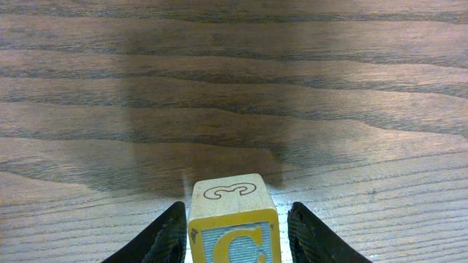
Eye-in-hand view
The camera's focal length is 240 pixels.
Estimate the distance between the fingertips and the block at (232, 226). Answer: About 18 millimeters.
